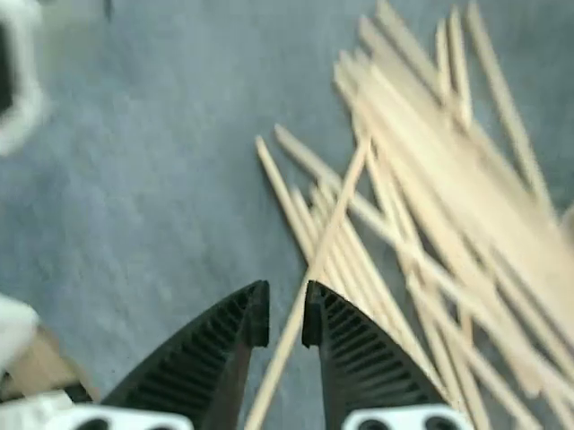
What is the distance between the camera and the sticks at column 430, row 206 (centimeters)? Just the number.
19.9
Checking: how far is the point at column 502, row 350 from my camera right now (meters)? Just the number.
0.181
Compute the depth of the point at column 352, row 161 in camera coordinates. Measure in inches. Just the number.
8.6
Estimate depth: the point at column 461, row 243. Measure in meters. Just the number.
0.192
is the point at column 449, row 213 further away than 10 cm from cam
yes
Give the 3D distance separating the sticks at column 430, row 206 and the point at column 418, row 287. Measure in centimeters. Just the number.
4.0
